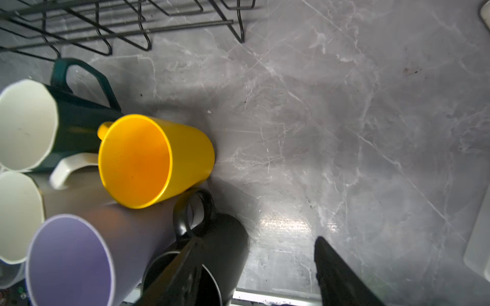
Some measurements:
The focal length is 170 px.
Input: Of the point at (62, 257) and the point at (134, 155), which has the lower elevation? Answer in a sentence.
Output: The point at (134, 155) is lower.
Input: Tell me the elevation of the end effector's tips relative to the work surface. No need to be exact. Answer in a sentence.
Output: I'd estimate 14 cm.
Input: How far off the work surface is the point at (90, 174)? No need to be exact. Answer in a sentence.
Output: Its height is 6 cm.
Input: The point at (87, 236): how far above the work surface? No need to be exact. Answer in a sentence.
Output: Its height is 9 cm.
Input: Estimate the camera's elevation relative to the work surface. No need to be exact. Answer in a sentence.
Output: It's 23 cm up.
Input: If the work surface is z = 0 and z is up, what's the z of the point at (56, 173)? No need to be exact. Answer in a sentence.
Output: Its height is 10 cm.
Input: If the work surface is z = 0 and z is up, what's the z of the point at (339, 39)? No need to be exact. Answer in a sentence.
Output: It's 0 cm up.
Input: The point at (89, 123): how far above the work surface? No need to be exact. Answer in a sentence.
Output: Its height is 8 cm.
